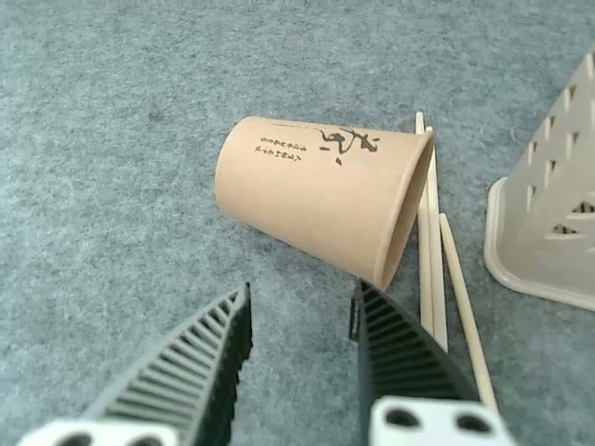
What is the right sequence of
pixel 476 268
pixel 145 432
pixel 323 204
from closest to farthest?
pixel 145 432
pixel 323 204
pixel 476 268

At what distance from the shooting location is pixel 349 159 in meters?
0.150

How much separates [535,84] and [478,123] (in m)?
0.052

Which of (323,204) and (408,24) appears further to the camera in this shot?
(408,24)

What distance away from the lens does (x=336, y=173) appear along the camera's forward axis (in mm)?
150

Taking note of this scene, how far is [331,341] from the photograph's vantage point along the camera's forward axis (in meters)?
0.196

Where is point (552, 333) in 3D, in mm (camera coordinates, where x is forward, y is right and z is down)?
(197, 122, 52)

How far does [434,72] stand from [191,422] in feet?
0.876

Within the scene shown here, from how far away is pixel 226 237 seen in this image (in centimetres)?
22.6

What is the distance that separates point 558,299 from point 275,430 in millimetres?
143

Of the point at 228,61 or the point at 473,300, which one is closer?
the point at 473,300

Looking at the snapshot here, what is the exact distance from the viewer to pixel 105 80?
28.4 cm

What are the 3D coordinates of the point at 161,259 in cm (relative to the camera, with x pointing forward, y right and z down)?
(22.2, -6.8, 2.0)

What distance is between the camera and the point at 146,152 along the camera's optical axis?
25.7 cm

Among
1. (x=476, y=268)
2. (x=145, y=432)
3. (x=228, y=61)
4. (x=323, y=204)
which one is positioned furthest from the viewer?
(x=228, y=61)

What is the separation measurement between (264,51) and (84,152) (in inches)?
5.43

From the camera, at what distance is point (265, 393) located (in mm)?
188

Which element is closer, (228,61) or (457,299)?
(457,299)

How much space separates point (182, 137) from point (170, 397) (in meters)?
0.204

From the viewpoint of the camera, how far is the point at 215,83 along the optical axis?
28.3cm

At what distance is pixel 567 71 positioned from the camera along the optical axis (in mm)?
271

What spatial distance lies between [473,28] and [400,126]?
10.7 cm

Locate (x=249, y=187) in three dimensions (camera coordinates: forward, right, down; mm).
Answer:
(170, -16, -14)
